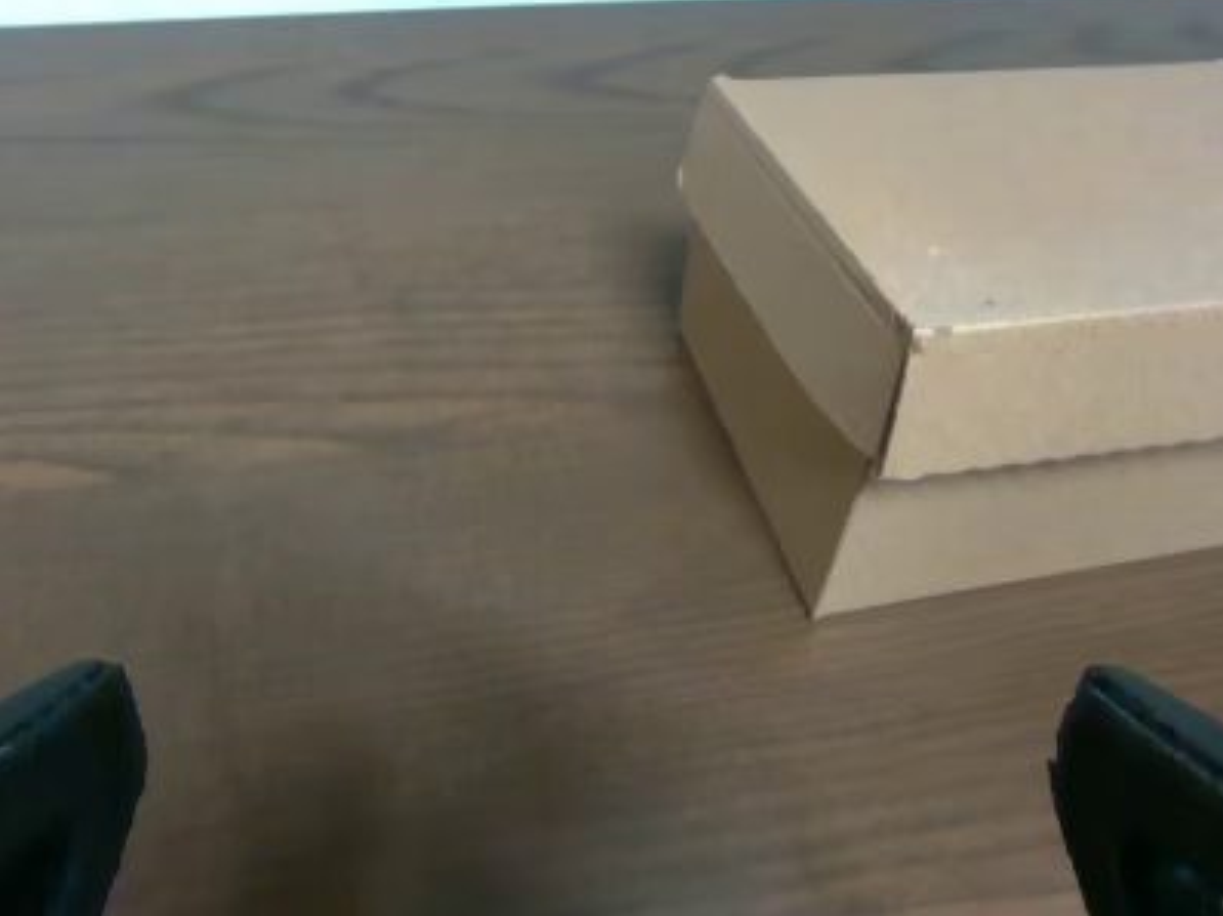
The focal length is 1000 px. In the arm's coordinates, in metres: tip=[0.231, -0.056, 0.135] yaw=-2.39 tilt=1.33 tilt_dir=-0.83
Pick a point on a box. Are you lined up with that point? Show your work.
Box: at (1098, 315)
Going straight down, the gripper lands: below the image
Offset right in the image ~ 0.115 m
Offset up in the image ~ 0.124 m
Image right, in the arm's axes = (cos(yaw), sin(yaw)) = (cos(-2.39), sin(-2.39)) = (-0.731, -0.683)
Image up, in the arm's axes = (-sin(yaw), cos(yaw)) = (0.683, -0.731)
Move = offset right * image right + offset up * image up = 0.115 * (-0.731, -0.683) + 0.124 * (0.683, -0.731) = (0.001, -0.169) m
Goal = tip + move = (0.231, -0.056) + (0.001, -0.169) = (0.232, -0.225) m
Distance to move = sqrt(0.001**2 + (-0.169)**2) = 0.169 m
Lined up (within 0.02 m)? 0.169 >= 0.02, so no
